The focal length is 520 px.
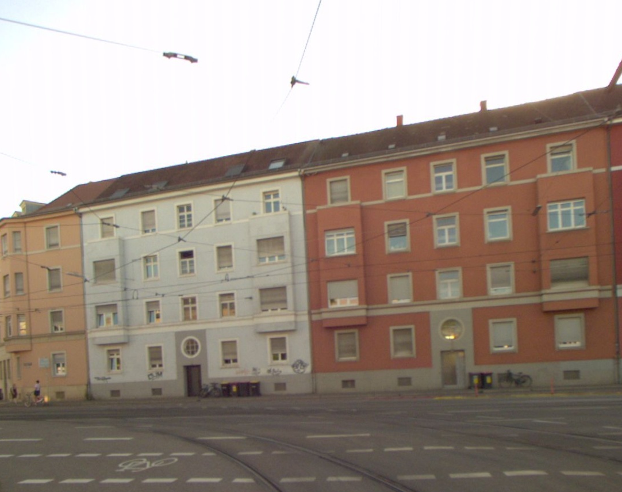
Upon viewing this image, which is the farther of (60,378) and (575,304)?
(60,378)

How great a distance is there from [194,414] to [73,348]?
2379 centimetres

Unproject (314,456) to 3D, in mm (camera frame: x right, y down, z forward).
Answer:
(64, 3948, 9383)

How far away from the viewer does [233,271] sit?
3739cm

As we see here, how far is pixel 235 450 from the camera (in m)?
10.4

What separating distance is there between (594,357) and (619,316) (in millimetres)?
2652

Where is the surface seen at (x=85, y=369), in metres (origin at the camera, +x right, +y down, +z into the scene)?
(-17.68, 9.38, 39.08)

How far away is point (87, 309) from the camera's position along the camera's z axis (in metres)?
40.1

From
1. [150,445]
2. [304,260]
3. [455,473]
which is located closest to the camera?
[455,473]

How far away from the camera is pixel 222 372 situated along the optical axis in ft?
119

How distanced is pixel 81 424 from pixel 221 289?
64.3ft

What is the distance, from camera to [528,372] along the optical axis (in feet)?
102

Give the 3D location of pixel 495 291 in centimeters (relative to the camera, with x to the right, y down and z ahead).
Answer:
(1121, 288, 3300)

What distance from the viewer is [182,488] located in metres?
7.06

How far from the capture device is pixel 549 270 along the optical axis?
31.6 m

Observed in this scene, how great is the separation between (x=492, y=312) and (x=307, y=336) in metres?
11.7

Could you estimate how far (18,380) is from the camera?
41980 millimetres

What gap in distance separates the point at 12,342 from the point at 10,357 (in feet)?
16.4

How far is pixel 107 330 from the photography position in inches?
1512

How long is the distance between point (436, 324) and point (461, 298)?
7.21 ft

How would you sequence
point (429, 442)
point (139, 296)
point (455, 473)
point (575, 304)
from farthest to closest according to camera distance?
point (139, 296) → point (575, 304) → point (429, 442) → point (455, 473)

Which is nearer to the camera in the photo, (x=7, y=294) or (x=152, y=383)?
(x=152, y=383)

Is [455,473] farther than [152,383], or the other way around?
[152,383]
